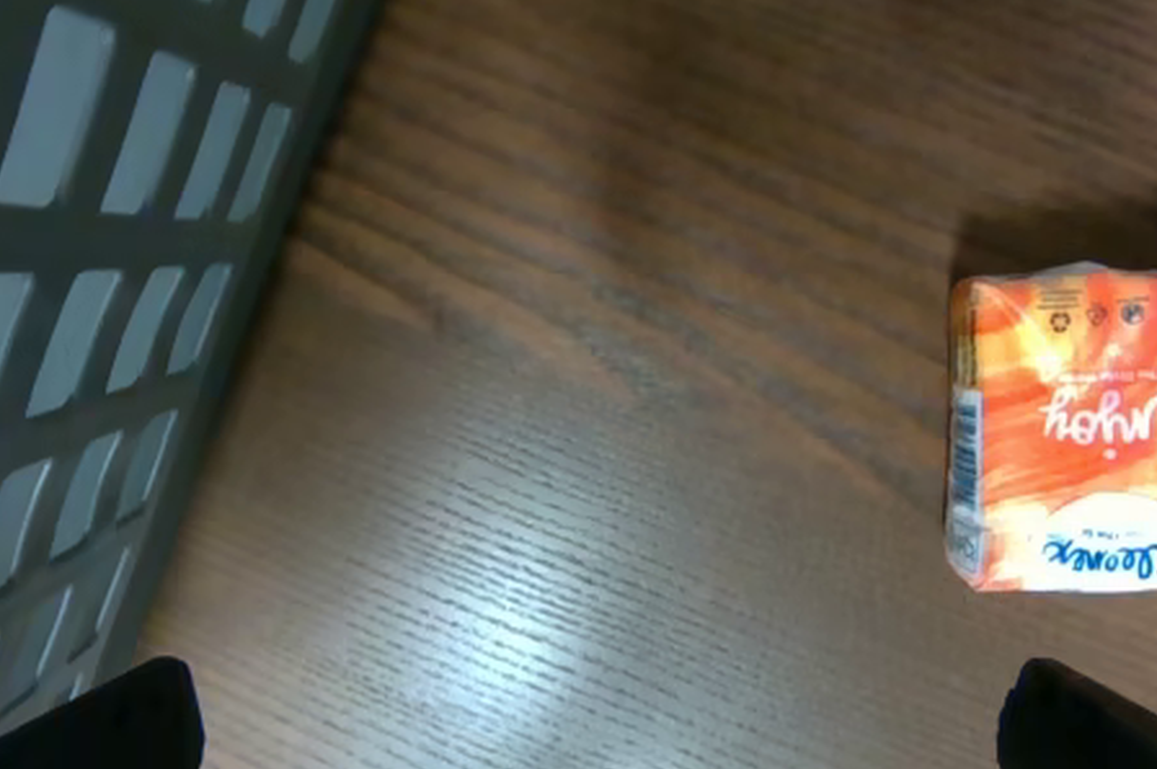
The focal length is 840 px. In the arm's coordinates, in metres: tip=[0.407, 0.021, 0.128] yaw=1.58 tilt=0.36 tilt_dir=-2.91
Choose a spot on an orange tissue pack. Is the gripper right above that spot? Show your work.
Orange tissue pack: at (1083, 339)
Going straight down, the gripper lands at: (634, 480)
Error right in the picture ~ 0.102 m
Error up in the picture ~ 0.041 m
Picture right, in the arm's axes = (cos(yaw), sin(yaw)) = (cos(1.58), sin(1.58)) = (-0.009, 1.000)
Picture up, in the arm's axes = (-sin(yaw), cos(yaw)) = (-1.000, -0.009)
Move = error right * picture right + error up * picture up = 0.102 * (-0.009, 1.000) + 0.041 * (-1.000, -0.009) = (-0.042, 0.102) m
Goal = tip + move = (0.407, 0.021) + (-0.042, 0.102) = (0.365, 0.123) m
Distance to move = sqrt((-0.042)**2 + 0.102**2) = 0.110 m
Lined up (within 0.02 m)? 0.110 >= 0.02, so no
